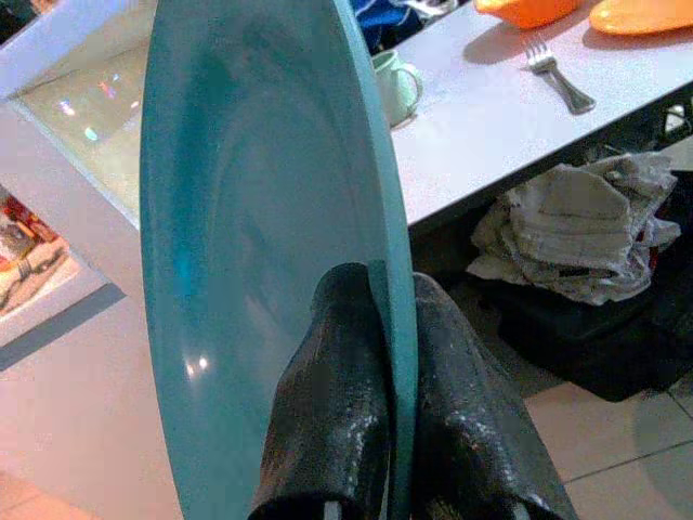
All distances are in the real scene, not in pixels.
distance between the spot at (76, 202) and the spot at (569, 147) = 52cm.
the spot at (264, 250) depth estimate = 16cm.
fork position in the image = (577, 100)
